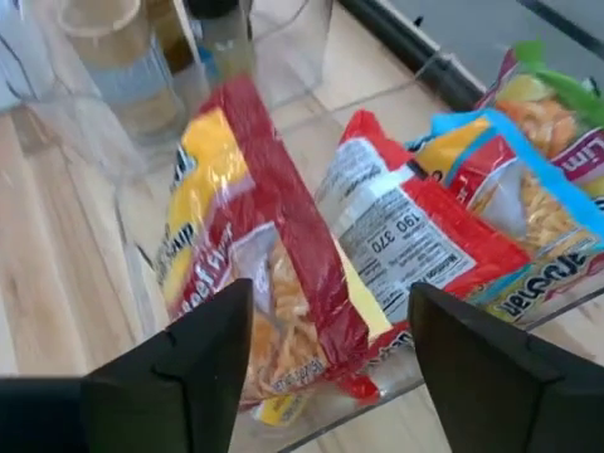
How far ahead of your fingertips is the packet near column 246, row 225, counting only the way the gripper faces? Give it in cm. approximately 4.3 cm
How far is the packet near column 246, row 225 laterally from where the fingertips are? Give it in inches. left by 1.1 in
